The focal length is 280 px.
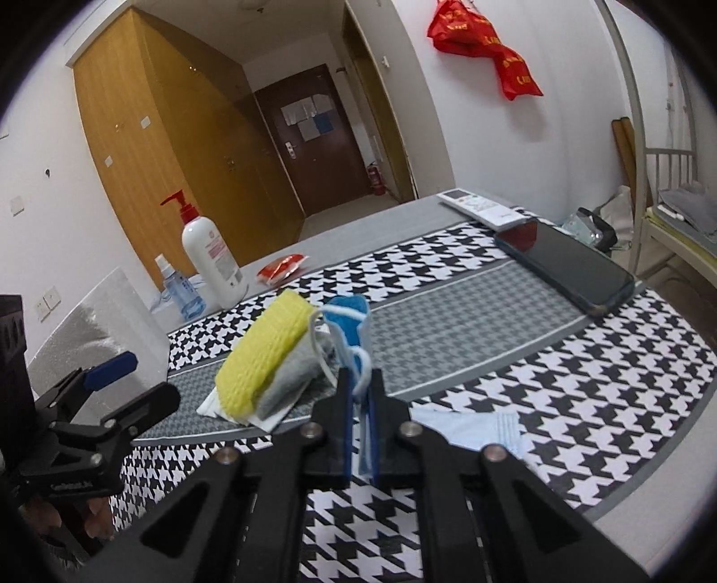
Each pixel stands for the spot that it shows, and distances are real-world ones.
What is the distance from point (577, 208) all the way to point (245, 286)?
6.095 ft

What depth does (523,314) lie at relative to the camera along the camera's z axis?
199 mm

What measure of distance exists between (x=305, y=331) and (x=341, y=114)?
3800mm

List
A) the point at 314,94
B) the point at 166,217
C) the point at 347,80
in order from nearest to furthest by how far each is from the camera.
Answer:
the point at 166,217, the point at 347,80, the point at 314,94

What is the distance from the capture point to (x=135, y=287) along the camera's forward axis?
1.241m

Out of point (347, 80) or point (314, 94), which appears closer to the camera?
point (347, 80)

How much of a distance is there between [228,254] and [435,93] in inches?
45.36

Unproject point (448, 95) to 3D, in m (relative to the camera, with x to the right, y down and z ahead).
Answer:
(0.403, -0.948, 0.927)

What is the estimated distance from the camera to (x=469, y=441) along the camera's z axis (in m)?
0.136

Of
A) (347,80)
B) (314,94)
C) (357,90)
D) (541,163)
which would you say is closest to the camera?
(541,163)

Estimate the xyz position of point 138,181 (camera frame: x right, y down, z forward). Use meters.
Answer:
(-1.251, -0.702, 1.059)

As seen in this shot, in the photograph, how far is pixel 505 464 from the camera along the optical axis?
0.187ft

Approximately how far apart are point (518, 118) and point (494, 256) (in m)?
1.299

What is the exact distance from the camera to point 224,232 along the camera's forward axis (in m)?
1.454

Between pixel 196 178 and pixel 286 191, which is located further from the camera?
pixel 286 191

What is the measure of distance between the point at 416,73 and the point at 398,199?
1.989m

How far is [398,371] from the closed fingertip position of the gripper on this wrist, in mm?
80

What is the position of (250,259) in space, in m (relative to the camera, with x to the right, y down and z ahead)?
(-0.725, -0.305, 1.714)

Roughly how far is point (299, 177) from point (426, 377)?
3.847 metres

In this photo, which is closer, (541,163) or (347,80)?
(541,163)

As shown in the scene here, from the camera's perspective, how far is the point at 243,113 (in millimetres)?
2210

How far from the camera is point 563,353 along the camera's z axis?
15.6 cm

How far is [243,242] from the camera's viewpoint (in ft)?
5.506

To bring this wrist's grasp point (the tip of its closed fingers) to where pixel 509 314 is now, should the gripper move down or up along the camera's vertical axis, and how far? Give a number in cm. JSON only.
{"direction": "up", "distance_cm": 2.9}

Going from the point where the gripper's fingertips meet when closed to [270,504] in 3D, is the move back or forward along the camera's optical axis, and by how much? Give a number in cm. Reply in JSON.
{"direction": "back", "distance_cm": 8.2}

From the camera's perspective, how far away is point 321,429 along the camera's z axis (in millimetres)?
78

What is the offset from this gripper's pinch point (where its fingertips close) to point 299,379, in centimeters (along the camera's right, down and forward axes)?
(-4.5, 1.8, 6.5)
